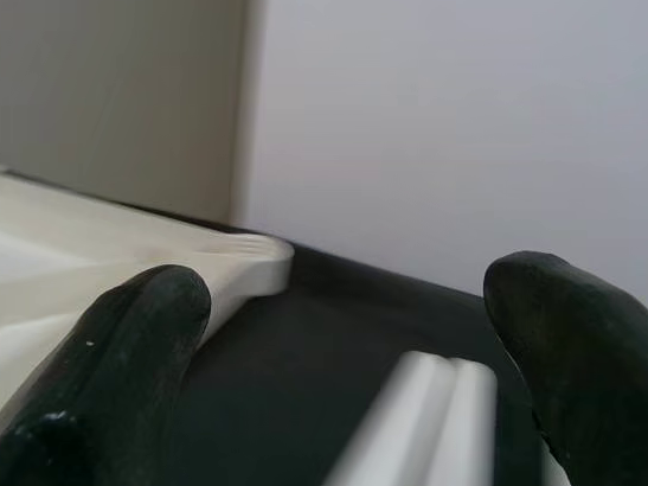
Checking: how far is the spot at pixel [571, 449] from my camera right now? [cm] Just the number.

7

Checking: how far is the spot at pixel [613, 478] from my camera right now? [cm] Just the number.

7

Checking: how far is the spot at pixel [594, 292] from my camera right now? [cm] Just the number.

8

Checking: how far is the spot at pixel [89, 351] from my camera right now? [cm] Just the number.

6

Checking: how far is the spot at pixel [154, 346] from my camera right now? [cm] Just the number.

7

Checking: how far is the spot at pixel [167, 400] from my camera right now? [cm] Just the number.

8

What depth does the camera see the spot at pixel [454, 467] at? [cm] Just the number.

26

